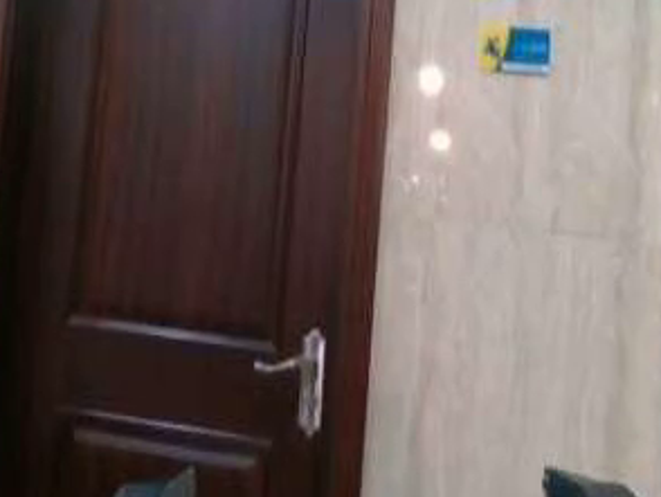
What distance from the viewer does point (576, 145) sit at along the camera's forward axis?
127.9 cm

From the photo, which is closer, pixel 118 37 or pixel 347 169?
pixel 347 169

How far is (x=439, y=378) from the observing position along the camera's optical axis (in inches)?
49.91

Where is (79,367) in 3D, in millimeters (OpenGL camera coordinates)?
(-500, -177, -1455)

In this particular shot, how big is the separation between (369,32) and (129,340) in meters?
0.649

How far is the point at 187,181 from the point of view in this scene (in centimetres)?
146.7

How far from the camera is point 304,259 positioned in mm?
1419

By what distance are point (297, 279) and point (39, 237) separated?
0.541 m

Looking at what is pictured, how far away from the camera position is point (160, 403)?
1.427m

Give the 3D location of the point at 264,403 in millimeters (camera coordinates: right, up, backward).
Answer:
(-127, -222, -1401)

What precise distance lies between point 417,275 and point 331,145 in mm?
280

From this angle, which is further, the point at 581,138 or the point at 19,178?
the point at 19,178

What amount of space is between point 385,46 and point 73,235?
69.3 cm

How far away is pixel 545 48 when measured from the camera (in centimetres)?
130.3

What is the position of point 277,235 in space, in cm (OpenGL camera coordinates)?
(-10.3, 2.1, -143.2)

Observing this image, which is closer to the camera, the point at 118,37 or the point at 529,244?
the point at 529,244

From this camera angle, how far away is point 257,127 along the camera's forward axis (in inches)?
57.44

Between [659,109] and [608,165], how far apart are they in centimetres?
11.6

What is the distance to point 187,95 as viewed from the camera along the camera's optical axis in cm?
148.5

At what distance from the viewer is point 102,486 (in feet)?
4.679

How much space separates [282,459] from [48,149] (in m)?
0.680
